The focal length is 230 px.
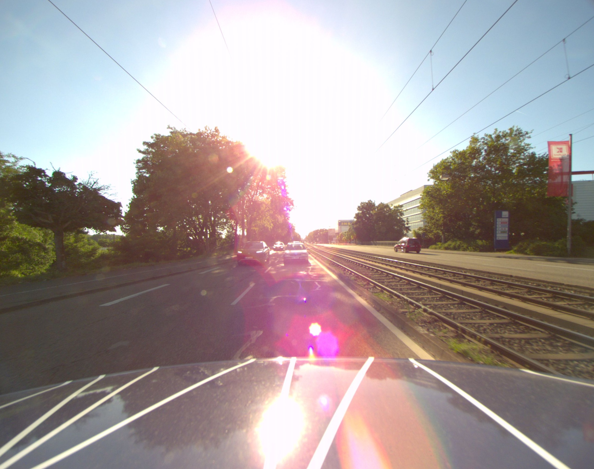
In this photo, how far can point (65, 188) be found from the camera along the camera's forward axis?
10.0 m

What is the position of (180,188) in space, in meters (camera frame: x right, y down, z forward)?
(-9.51, -3.72, 18.70)

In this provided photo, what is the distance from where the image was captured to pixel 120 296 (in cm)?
732

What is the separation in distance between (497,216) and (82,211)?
118ft

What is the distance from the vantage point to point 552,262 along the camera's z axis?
16540 millimetres

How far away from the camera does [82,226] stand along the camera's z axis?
10.0m

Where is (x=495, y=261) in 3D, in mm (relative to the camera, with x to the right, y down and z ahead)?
(15896, 2180, 18556)

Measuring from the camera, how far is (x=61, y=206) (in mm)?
10428

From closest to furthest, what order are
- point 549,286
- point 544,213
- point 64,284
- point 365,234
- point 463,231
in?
point 549,286 < point 64,284 < point 544,213 < point 463,231 < point 365,234

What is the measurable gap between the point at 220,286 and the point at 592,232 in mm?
35889

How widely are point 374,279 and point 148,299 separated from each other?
29.4 ft

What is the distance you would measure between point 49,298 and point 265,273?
772 cm

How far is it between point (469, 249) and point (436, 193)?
317 inches

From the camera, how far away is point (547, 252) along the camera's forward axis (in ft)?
66.0

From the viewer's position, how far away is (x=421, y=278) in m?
10.5

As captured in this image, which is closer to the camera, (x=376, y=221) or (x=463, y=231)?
(x=463, y=231)

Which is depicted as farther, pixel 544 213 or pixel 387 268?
pixel 544 213

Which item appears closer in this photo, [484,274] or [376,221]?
[484,274]

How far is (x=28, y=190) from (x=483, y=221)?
39.6 meters

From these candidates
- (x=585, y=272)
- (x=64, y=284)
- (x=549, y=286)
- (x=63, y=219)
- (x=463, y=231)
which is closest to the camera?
(x=549, y=286)

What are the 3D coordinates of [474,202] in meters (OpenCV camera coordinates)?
(22.85, -4.00, 30.06)

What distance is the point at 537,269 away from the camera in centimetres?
1329

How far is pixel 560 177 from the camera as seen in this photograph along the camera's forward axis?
1911 centimetres
